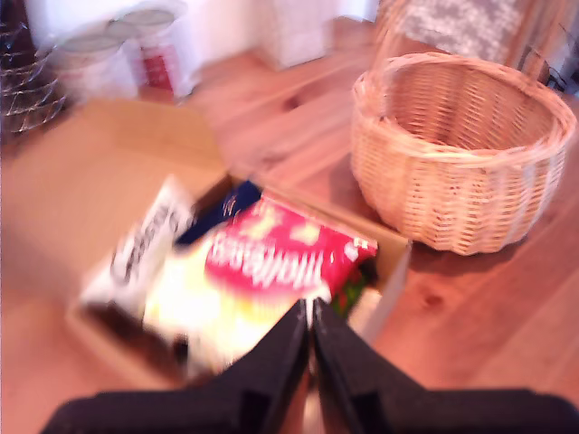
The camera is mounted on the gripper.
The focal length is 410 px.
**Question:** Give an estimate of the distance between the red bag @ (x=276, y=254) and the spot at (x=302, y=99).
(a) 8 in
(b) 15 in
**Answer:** (b) 15 in

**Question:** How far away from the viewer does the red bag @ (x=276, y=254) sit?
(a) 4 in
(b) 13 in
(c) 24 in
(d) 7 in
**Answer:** (b) 13 in

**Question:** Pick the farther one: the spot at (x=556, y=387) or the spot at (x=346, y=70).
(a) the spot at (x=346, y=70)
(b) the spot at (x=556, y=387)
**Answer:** (a) the spot at (x=346, y=70)

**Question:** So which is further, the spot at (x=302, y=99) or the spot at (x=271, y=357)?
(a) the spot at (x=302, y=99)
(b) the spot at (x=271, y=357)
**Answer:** (a) the spot at (x=302, y=99)

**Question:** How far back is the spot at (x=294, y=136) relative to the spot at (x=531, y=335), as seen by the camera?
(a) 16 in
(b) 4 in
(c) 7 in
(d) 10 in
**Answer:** (d) 10 in

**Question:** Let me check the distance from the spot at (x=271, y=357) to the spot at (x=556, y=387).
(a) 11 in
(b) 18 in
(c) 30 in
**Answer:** (a) 11 in

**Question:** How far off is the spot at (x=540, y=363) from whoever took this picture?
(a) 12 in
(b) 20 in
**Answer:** (a) 12 in

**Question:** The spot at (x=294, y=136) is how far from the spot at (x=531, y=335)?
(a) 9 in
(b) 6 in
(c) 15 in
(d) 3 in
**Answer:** (c) 15 in

